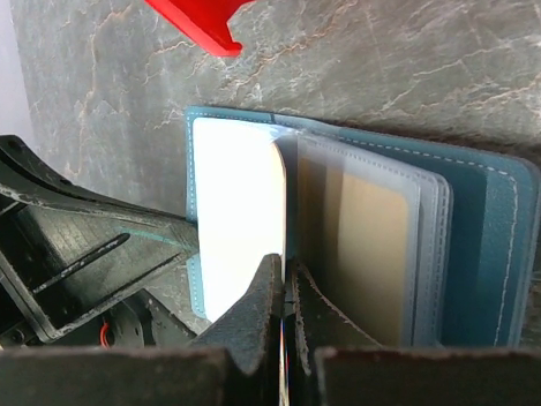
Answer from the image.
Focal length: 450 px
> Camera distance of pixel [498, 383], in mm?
Roughly 32mm.
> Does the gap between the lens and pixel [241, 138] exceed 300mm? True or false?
False.
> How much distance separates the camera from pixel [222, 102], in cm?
Roughly 19.5cm.
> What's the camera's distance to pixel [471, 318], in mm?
Roughly 107mm.
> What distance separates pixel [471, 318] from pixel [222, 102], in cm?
Roughly 13.3cm.
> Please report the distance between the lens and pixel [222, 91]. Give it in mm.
Roughly 193mm.
